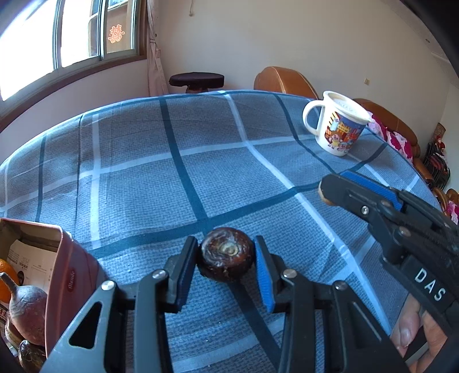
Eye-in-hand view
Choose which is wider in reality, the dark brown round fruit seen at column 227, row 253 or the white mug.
the white mug
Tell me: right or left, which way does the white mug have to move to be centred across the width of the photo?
left
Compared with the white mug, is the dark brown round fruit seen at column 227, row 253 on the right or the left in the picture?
left
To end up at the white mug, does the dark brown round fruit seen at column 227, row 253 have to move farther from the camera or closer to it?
farther
